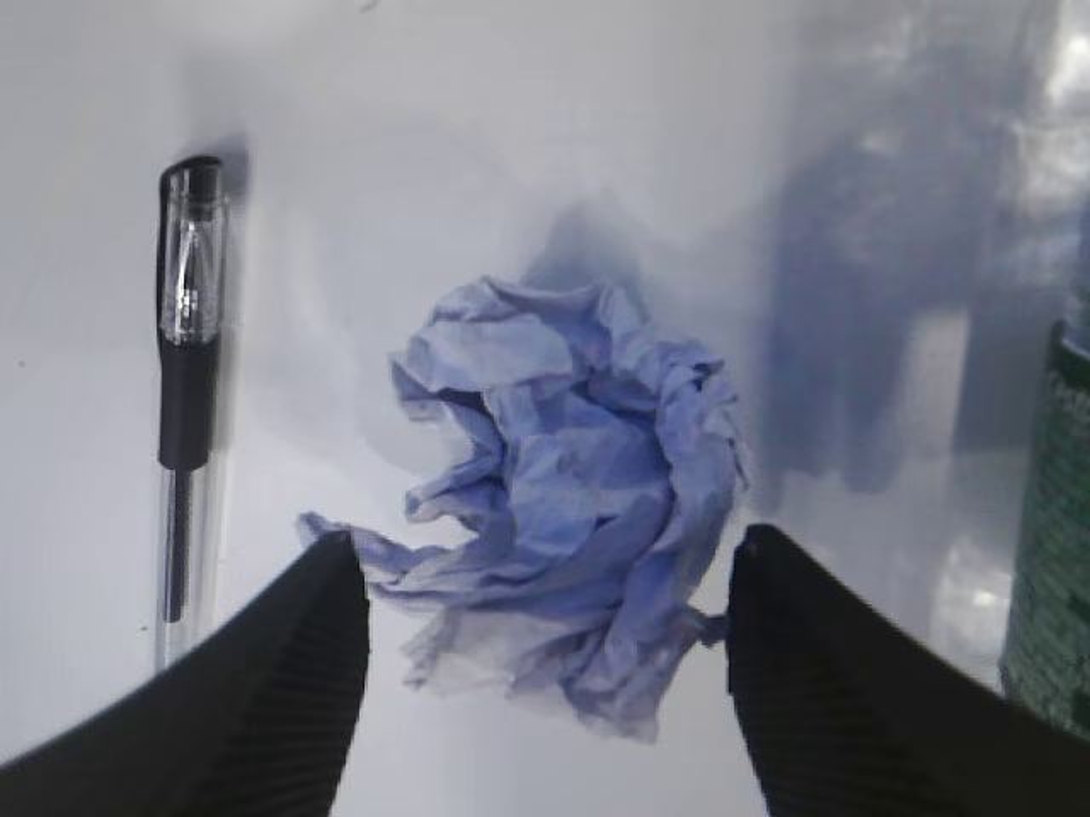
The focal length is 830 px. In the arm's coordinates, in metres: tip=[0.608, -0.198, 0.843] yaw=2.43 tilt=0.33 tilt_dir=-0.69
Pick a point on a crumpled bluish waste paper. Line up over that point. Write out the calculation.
Crumpled bluish waste paper: pixel (571, 502)
Spot straight below the gripper: (540, 551)
Offset right in the picture ≈ 0.005 m
Offset up in the picture ≈ 0.010 m
Picture right, in the arm's axes = (cos(yaw), sin(yaw)) = (cos(2.43), sin(2.43)) = (-0.757, 0.653)
Picture up, in the arm's axes = (-sin(yaw), cos(yaw)) = (-0.653, -0.757)
Move = offset right × picture right + offset up × picture up = 0.005 × (-0.757, 0.653) + 0.010 × (-0.653, -0.757) = (-0.010, -0.004) m
New position = tip + move = (0.608, -0.198) + (-0.010, -0.004) = (0.598, -0.202) m
Length of the move = √((-0.010)² + (-0.004)²) = 0.011 m
Lined up to begin with (within 0.02 m)? 0.011 < 0.02, so yes
